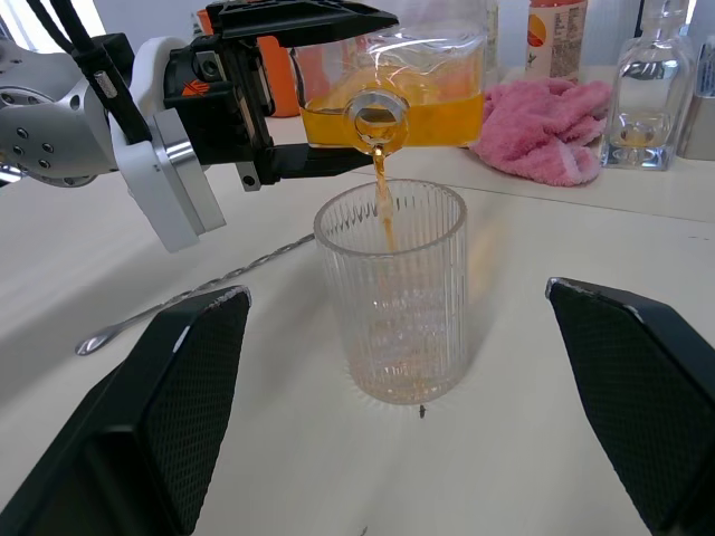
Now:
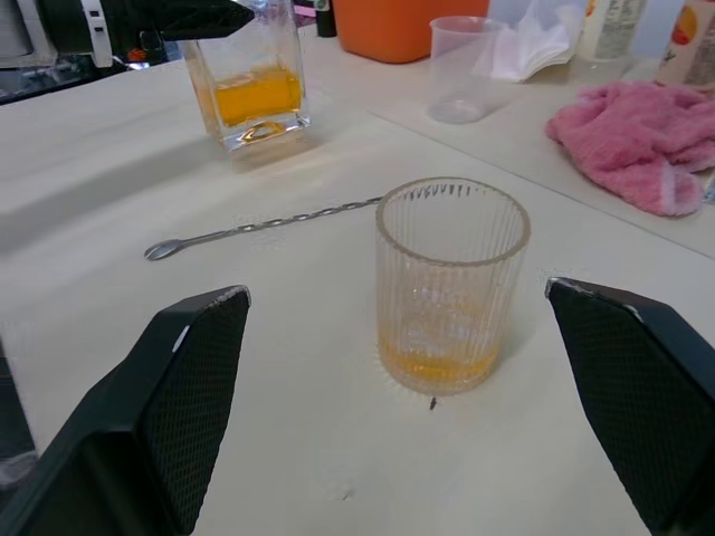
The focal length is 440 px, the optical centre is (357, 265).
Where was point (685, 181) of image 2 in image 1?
[580, 153]
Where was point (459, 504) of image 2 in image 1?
[480, 503]
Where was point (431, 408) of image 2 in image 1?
[421, 416]
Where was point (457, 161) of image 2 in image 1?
hidden
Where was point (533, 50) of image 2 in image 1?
hidden
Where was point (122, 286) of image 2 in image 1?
[54, 390]
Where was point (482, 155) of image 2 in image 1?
[398, 175]
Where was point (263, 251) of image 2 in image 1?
hidden
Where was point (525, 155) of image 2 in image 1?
[437, 165]
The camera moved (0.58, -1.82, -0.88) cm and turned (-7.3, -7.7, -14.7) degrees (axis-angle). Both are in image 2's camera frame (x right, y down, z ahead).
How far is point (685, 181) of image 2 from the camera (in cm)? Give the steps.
In image 1: (580, 153)
Lens distortion: small
With the camera's turn undone = (580, 153) rotated by (7.3, 7.7, 14.7) degrees = (702, 156)
Parallax in y = 156 − 181 = -25 px
Pixels from centre = 156 − 265 = -109 px
Depth = (focal length × move down − pixels from centre × move ahead) ÷ parallax = (440 × (-1.82) − (-109) × (-0.88)) ÷ (-25) = (-800.8 − 95.92) ÷ (-25) = -896.72 ÷ (-25) = 35.9 cm
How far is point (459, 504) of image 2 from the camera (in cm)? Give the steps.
In image 1: (480, 503)
Lens distortion: small
With the camera's turn undone = (480, 503) rotated by (7.3, 7.7, 14.7) degrees = (479, 472)
Parallax in y = 472 − 504 = -32 px
Pixels from centre = 472 − 265 = 207 px
Depth = (focal length × move down − pixels from centre × move ahead) ÷ parallax = (440 × (-1.82) − 207 × (-0.88)) ÷ (-32) = (-800.8 − (-182.16)) ÷ (-32) = -618.64 ÷ (-32) = 19.3 cm
